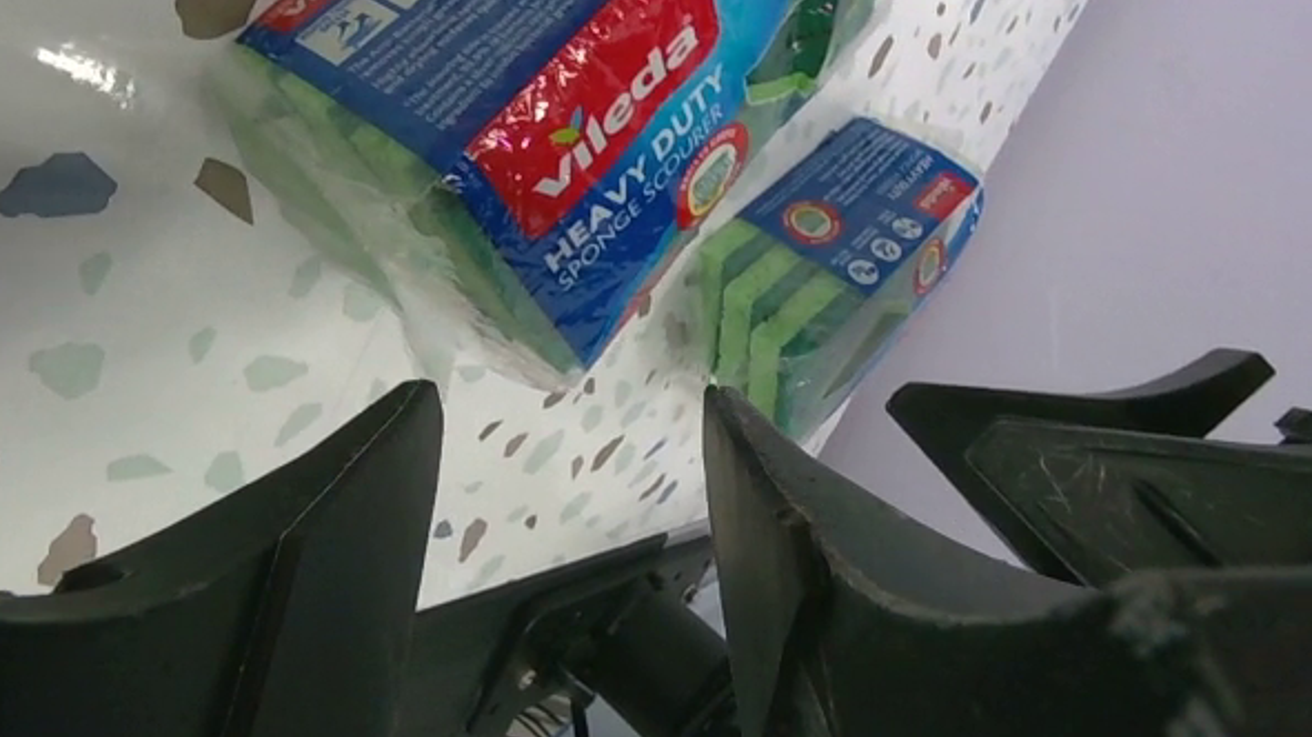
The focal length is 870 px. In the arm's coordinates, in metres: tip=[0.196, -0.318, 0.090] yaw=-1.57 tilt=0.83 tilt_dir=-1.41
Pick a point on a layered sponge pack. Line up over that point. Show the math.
Layered sponge pack: at (505, 98)
Where the gripper would land: (309, 206)
Error right in the image ≈ 0.006 m
Error up in the image ≈ 0.050 m
Image right, in the arm's axes = (cos(yaw), sin(yaw)) = (cos(-1.57), sin(-1.57)) = (0.001, -1.000)
Image up, in the arm's axes = (-sin(yaw), cos(yaw)) = (1.000, 0.001)
Move = error right × image right + error up × image up = 0.006 × (0.001, -1.000) + 0.050 × (1.000, 0.001) = (0.050, -0.006) m
Target = tip + move = (0.196, -0.318) + (0.050, -0.006) = (0.246, -0.324) m
Distance to move = √(0.050² + (-0.006)²) = 0.050 m
Lined up to begin with (within 0.02 m)? 0.050 ≥ 0.02, so no
